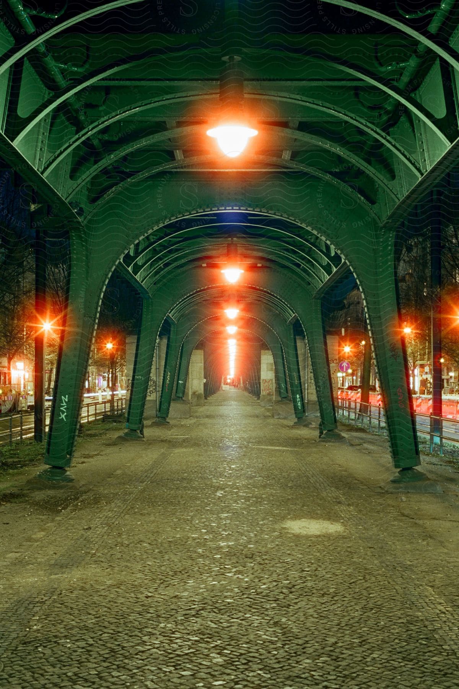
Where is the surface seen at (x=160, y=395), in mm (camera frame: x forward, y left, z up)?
(28375, 2782, -2062)

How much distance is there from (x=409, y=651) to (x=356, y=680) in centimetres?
62

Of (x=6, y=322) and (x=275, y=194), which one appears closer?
(x=275, y=194)

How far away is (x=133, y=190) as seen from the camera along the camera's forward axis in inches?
497

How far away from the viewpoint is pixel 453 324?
2625cm

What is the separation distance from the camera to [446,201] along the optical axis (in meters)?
19.5

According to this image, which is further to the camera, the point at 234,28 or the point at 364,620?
the point at 234,28

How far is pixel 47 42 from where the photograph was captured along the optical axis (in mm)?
7613

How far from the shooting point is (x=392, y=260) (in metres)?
11.5

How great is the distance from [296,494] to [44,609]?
5.98 metres

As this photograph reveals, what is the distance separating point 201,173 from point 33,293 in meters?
18.0

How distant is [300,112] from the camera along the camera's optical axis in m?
9.58

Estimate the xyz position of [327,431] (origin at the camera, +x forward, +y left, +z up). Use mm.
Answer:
(20391, -2825, -2517)

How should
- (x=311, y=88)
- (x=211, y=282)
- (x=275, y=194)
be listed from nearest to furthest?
1. (x=311, y=88)
2. (x=275, y=194)
3. (x=211, y=282)

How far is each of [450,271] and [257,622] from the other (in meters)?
19.8

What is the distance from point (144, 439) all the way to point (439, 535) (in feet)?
43.5

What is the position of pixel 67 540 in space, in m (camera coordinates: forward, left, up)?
(7.80, 1.78, -2.15)

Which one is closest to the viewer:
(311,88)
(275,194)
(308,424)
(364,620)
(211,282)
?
(364,620)

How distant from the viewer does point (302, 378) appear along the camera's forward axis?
31.2m

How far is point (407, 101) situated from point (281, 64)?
1677 millimetres

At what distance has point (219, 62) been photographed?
27.0 feet

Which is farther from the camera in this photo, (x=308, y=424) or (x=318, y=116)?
(x=308, y=424)

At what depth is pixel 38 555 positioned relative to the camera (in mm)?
7117
